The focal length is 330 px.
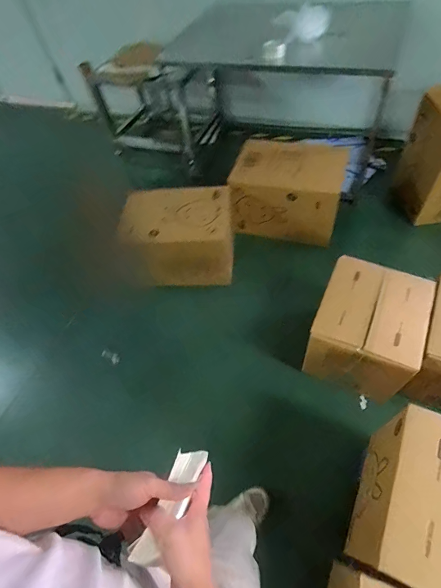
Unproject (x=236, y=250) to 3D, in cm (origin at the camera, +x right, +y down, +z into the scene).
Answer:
(9.3, -24.5, 187.7)

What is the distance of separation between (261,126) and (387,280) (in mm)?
1449

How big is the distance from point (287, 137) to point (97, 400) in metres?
1.94

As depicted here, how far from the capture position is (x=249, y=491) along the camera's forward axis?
45.79 inches

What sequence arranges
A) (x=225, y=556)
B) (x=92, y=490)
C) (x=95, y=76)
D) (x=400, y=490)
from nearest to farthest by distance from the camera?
(x=92, y=490) < (x=225, y=556) < (x=400, y=490) < (x=95, y=76)

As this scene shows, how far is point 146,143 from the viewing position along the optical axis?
7.741 feet

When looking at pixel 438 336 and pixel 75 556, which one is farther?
pixel 438 336

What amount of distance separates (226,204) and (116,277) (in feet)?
2.08

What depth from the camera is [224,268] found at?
5.402 ft

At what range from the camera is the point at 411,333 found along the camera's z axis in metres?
1.06

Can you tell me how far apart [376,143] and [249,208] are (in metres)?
1.02

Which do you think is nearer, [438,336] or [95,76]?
[438,336]

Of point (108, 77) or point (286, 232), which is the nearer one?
point (286, 232)

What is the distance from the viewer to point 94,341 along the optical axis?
67.80 inches

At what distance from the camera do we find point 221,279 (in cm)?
169.1

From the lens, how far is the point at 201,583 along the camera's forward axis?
36.5 cm

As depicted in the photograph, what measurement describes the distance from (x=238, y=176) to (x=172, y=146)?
0.74 meters

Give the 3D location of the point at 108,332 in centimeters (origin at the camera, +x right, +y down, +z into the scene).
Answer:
(-57.4, 19.4, 171.6)

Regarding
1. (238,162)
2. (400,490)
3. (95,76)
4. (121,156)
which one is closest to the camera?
(400,490)

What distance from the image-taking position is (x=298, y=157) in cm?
152.5

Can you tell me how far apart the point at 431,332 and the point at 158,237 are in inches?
44.16

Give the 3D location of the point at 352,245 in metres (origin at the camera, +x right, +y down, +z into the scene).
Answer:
(0.738, -0.271, 1.860)

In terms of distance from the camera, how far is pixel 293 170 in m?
1.53
